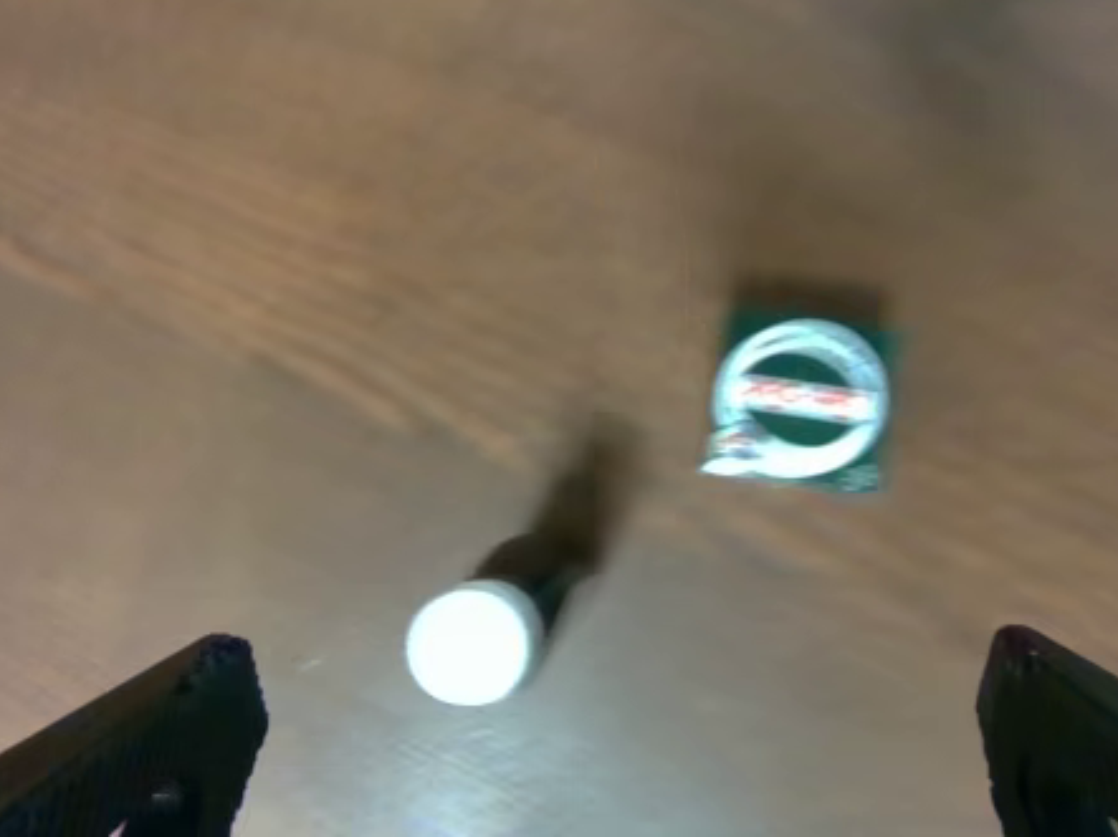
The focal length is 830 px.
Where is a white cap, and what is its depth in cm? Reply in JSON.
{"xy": [474, 643], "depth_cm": 21.3}
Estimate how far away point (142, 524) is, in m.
0.344
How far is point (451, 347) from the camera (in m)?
0.342
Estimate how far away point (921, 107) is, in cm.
33.6
